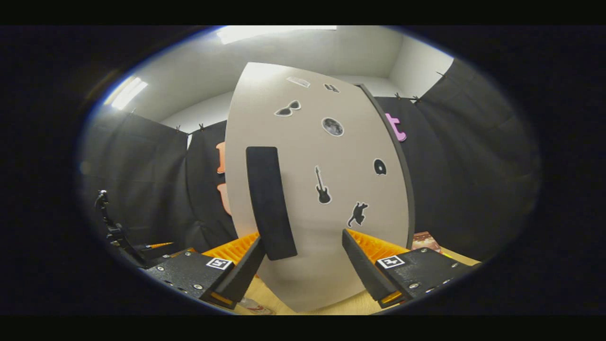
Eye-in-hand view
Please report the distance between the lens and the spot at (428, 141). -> About 79.8 cm from the camera.
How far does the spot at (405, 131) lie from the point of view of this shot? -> It's 85.2 cm away.
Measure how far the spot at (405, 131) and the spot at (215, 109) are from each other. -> About 215.3 cm apart.
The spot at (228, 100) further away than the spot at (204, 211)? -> yes
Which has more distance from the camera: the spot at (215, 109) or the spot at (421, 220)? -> Farther: the spot at (215, 109)
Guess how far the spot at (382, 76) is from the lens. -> I'd say 175.8 cm.
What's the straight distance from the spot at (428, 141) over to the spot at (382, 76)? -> Around 188.7 cm, point to point.
